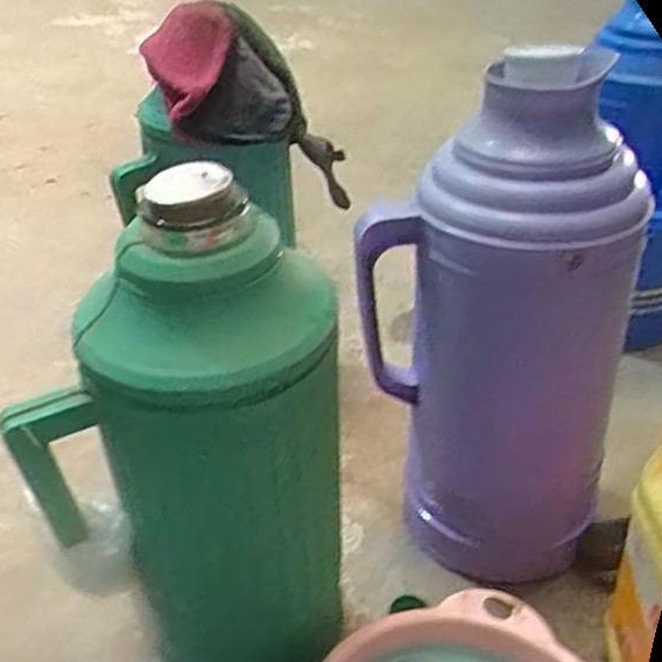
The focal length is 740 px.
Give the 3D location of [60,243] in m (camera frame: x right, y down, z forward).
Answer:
(-0.391, -0.127, 1.069)

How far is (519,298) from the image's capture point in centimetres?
46.1

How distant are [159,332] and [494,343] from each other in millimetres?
257

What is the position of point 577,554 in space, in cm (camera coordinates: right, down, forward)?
(19.1, 17.3, 57.8)

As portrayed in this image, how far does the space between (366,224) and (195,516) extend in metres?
0.204

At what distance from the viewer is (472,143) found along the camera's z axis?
44.3 centimetres

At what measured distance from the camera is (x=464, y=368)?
520 mm

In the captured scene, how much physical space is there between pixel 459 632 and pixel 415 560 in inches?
4.90

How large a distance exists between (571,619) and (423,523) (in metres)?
0.130

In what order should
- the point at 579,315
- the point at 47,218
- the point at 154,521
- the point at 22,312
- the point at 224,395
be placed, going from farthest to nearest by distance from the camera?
the point at 47,218 → the point at 22,312 → the point at 579,315 → the point at 154,521 → the point at 224,395

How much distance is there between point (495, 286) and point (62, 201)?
91.0cm

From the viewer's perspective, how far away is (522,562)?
1.856 feet

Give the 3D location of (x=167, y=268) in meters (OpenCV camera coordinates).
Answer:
(-0.070, -0.027, 0.318)

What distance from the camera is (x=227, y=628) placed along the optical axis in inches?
17.55

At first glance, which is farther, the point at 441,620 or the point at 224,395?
the point at 441,620

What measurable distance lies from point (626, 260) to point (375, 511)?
0.995 ft

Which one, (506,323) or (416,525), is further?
(416,525)

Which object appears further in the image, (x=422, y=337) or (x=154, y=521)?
(x=422, y=337)

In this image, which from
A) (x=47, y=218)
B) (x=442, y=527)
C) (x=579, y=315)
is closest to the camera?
(x=579, y=315)

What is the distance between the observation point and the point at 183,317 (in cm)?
31.8

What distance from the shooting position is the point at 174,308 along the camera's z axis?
1.044 feet

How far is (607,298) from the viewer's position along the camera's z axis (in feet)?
1.500

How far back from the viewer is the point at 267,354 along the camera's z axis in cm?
32.4
